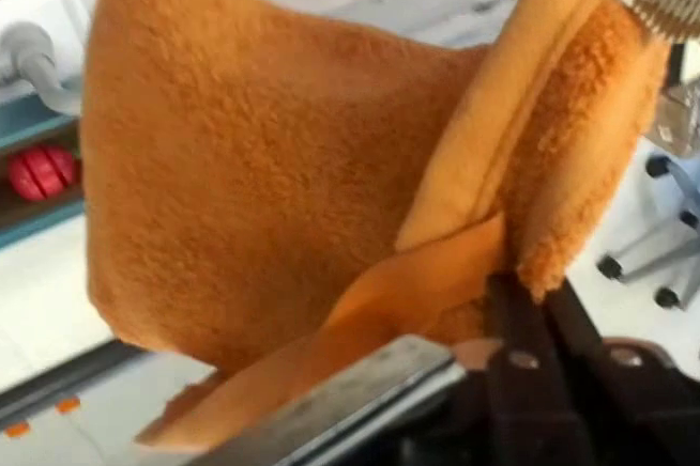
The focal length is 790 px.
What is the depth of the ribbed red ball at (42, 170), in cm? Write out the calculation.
Real size ≈ 4.6 cm
Opposite edges: (35, 147), (51, 196)
Apparent size = √((51 - 35)² + (196 - 147)²) = 52 px
Depth = focal length × real size / apparent size = 790 × 4.6 / 52 = 69.9 cm
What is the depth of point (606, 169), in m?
0.157
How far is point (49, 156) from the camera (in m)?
0.704
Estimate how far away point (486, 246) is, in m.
0.161
